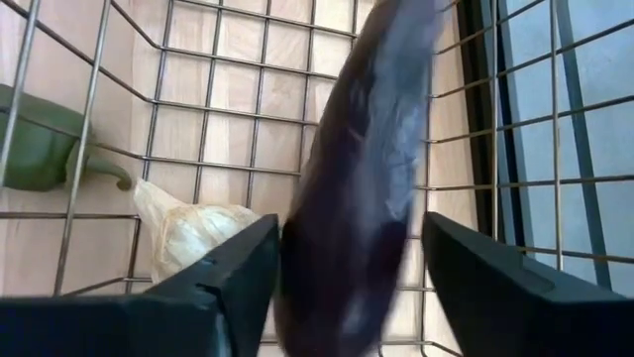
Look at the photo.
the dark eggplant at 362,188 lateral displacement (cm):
0.2 right
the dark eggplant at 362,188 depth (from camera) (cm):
8.9
